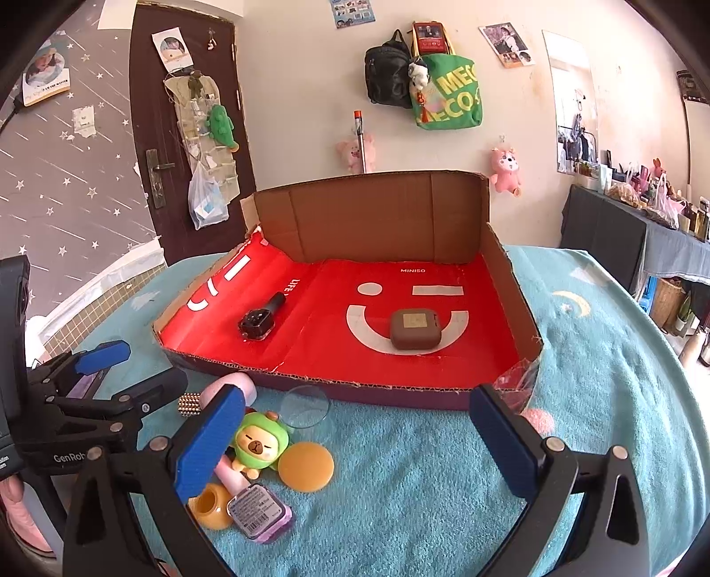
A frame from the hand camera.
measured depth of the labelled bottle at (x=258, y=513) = 12 cm
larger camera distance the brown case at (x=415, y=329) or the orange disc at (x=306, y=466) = the brown case
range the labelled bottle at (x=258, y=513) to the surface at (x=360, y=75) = 157 cm
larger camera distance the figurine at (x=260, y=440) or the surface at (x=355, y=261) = the surface at (x=355, y=261)
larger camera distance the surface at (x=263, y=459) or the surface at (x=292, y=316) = the surface at (x=292, y=316)
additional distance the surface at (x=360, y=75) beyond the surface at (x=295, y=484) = 85 cm
